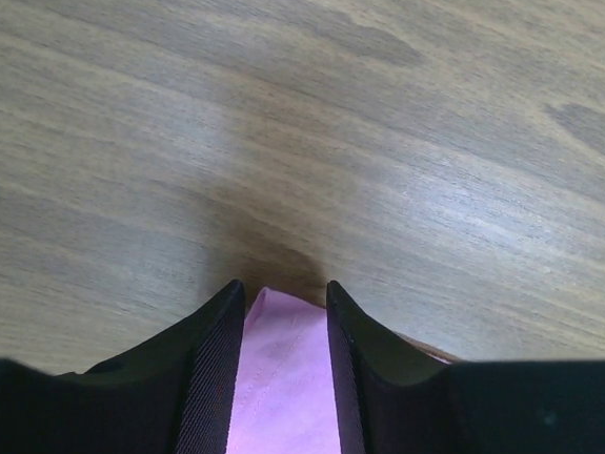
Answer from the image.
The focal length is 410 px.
For this image, determine the depth of the pink cloth at 282,401. Give it in m. Leave out the unit. 0.165
Estimate the distance from the camera to pixel 572,235. Give it in m. Leave out the unit. 0.159
the depth at pixel 544,185? Give it in m. Leave out the unit. 0.153
Estimate depth: pixel 375,148. Give it in m. Leave out the unit. 0.145
